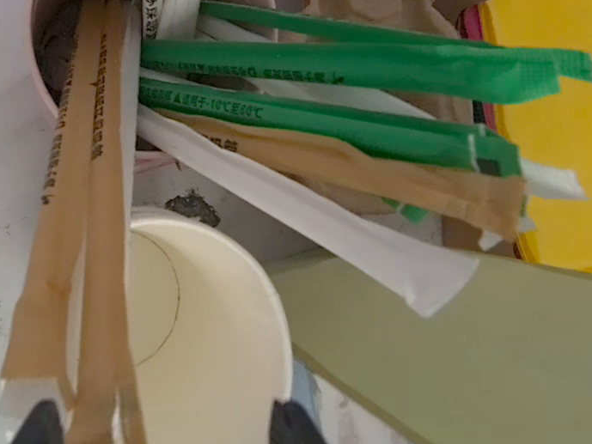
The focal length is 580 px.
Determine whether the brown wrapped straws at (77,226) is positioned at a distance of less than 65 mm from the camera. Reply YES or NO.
NO.
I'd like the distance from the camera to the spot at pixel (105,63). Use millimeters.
Approx. 187 mm.
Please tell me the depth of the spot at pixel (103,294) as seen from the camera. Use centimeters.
Approx. 12.1 cm.
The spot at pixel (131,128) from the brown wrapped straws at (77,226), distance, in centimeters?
Approx. 4.6 cm.
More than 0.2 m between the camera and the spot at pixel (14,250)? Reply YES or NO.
YES.
